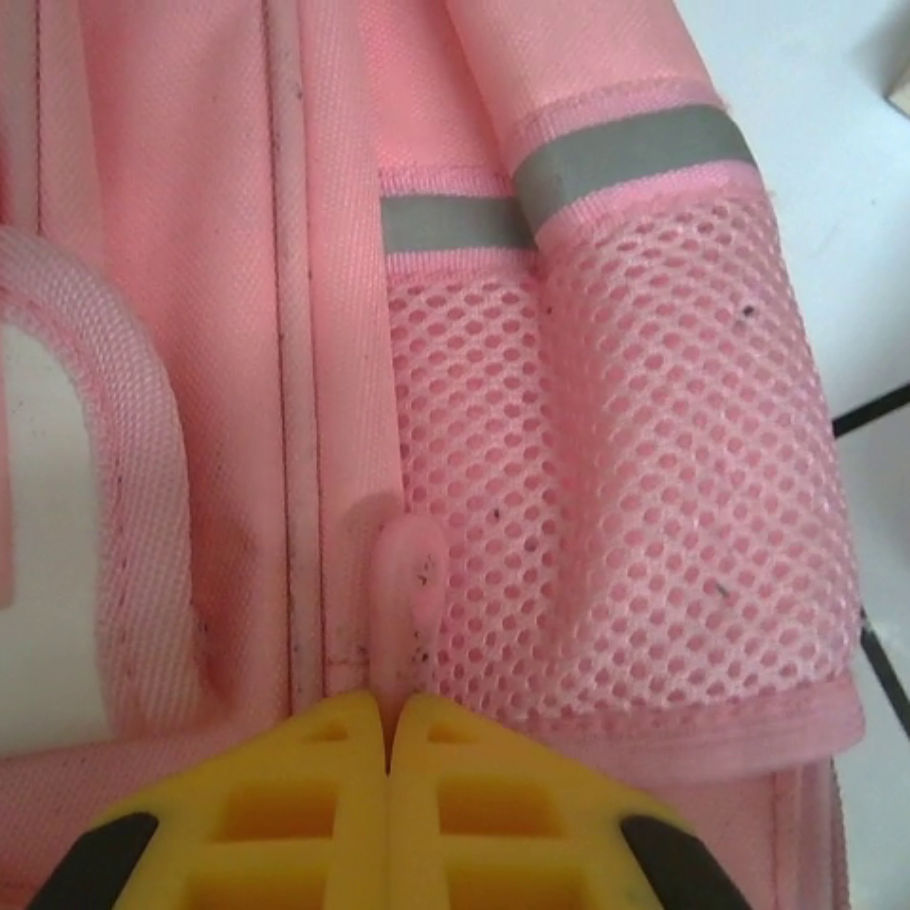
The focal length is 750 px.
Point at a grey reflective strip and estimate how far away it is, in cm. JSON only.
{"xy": [605, 156], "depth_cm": 9.9}
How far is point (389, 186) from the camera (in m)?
0.111
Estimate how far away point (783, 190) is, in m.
0.153
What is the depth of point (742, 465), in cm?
9.2
